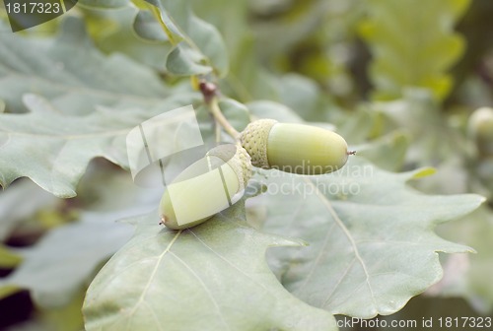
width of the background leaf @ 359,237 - 2.3 in
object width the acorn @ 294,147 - 0.5 in
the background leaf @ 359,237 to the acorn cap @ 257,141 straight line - 1.6 in
